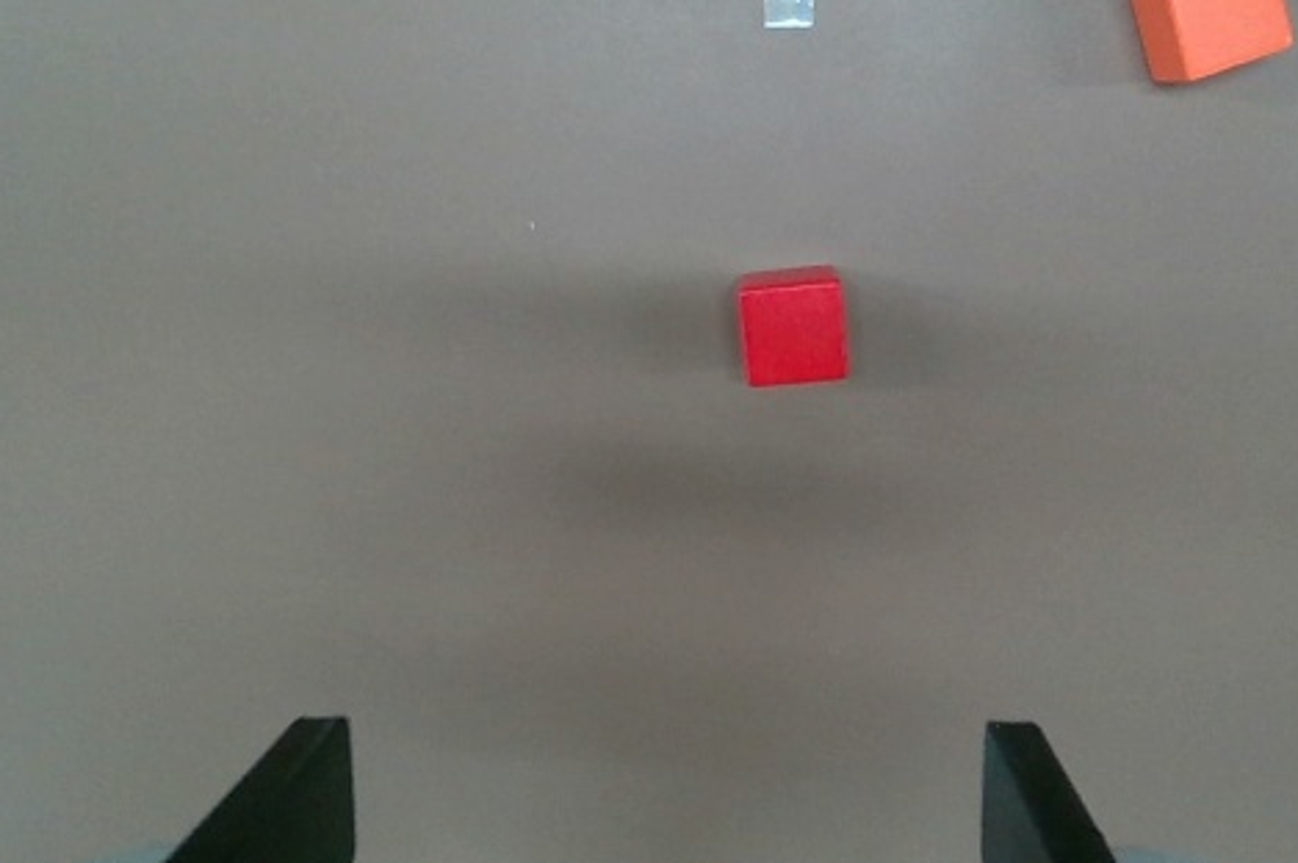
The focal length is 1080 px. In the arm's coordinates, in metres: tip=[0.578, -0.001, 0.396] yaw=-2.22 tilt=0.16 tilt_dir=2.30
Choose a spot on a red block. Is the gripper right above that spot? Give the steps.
Red block: pixel (790, 325)
Spot straight below the gripper: (740, 282)
Gap right in the picture ≈ 0.023 m
Gap up in the picture ≈ -0.017 m
Picture right, in the arm's axes = (cos(yaw), sin(yaw)) = (cos(-2.22), sin(-2.22)) = (-0.605, -0.797)
Picture up, in the arm's axes = (-sin(yaw), cos(yaw)) = (0.797, -0.605)
Move = gap right × picture right + gap up × picture up = 0.023 × (-0.605, -0.797) + (-0.017) × (0.797, -0.605) = (-0.027, -0.008) m
New position = tip + move = (0.578, -0.001) + (-0.027, -0.008) = (0.551, -0.009) m
Distance to move = √((-0.027)² + (-0.008)²) = 0.028 m
Lined up (within 0.02 m)? 0.028 ≥ 0.02, so no
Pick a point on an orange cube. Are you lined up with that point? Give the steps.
Orange cube: pixel (1213, 15)
Spot straight below the gripper: (740, 282)
Gap right in the picture ≈ 0.214 m
Gap up in the picture ≈ 0.122 m
Picture right, in the arm's axes = (cos(yaw), sin(yaw)) = (cos(-2.22), sin(-2.22)) = (-0.605, -0.797)
Picture up, in the arm's axes = (-sin(yaw), cos(yaw)) = (0.797, -0.605)
Move = gap right × picture right + gap up × picture up = 0.214 × (-0.605, -0.797) + 0.122 × (0.797, -0.605) = (-0.032, -0.244) m
New position = tip + move = (0.578, -0.001) + (-0.032, -0.244) = (0.546, -0.245) m
Distance to move = √((-0.032)² + (-0.244)²) = 0.246 m
Lined up (within 0.02 m)? 0.246 ≥ 0.02, so no
